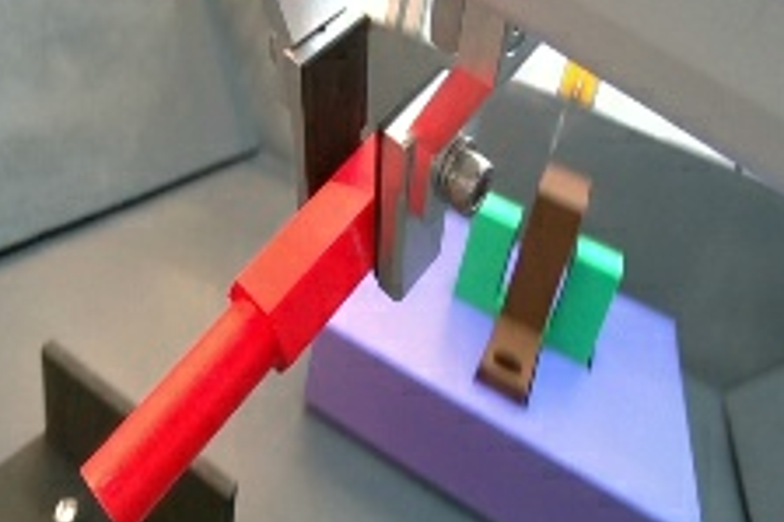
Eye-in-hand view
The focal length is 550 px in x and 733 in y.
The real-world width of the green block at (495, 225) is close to 1 in.
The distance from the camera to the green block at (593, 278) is 14 in.
